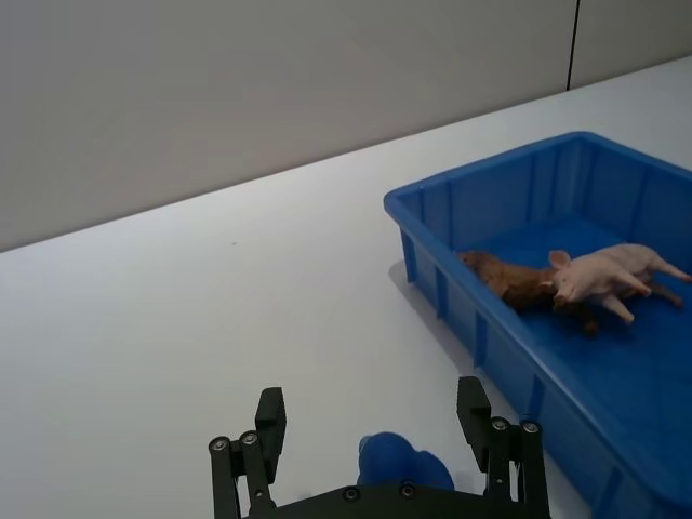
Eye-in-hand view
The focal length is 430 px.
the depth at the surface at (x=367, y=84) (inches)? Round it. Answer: Approx. 20 in.
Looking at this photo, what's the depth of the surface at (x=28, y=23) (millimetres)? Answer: Approx. 373 mm.
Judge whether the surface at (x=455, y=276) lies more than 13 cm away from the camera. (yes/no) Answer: Yes.
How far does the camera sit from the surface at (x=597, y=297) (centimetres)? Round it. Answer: Approx. 25 cm.
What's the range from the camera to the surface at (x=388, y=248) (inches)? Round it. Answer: Approx. 14 in.
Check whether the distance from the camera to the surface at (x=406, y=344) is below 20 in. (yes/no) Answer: Yes.
